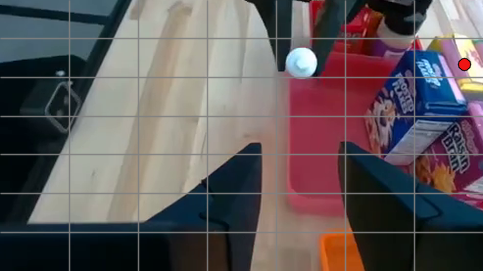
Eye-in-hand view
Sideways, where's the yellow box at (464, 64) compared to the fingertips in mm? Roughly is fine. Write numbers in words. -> One hundred seventy-four millimetres to the right
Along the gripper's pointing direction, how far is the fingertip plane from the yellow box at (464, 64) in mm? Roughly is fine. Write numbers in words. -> Two hundred eleven millimetres
